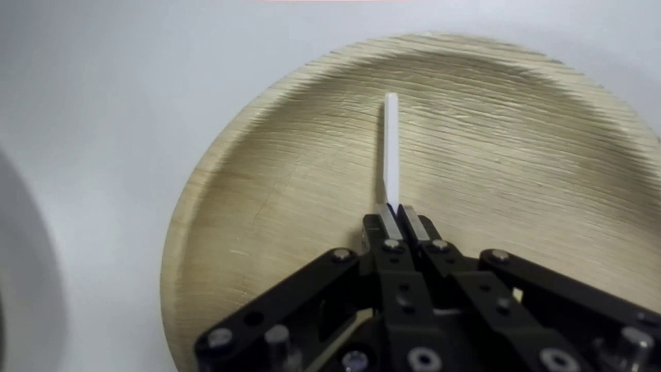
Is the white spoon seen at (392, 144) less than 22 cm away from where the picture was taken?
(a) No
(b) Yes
b
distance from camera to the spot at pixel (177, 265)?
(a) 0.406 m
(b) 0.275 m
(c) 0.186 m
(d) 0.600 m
c
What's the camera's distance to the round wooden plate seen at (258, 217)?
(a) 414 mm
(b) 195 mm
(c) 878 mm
b
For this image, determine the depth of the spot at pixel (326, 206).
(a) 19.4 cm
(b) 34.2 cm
a
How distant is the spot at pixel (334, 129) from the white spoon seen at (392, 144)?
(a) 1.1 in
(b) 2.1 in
a
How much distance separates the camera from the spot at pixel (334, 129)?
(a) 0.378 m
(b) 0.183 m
b
